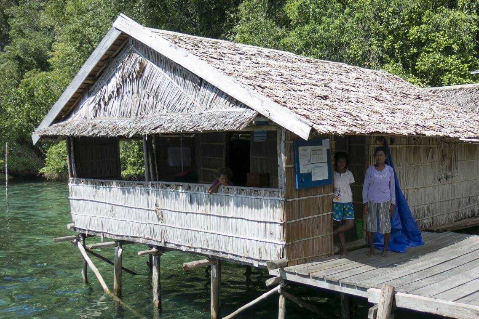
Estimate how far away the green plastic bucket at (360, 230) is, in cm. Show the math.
Edges: (359, 219), (360, 239)
Real size ≈ 36.0 cm
Apparent size = √((360 - 359)² + (239 - 219)²) = 20 px
Focal length ≈ 490 px
Distance = focal length · real size / apparent size = 490 · 36.0 / 20 = 882.0 cm
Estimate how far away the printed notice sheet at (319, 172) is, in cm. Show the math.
Edges: (319, 162), (319, 180)
Real size ≈ 25.5 cm
Apparent size = 180 - 162 = 18 px
Distance = focal length · real size / apparent size = 490 · 25.5 / 18 = 694.2 cm
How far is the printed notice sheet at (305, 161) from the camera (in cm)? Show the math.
Edges: (304, 146), (304, 173)
Real size ≈ 37.7 cm
Apparent size = 173 - 146 = 27 px
Distance = focal length · real size / apparent size = 490 · 37.7 / 27 = 684.2 cm
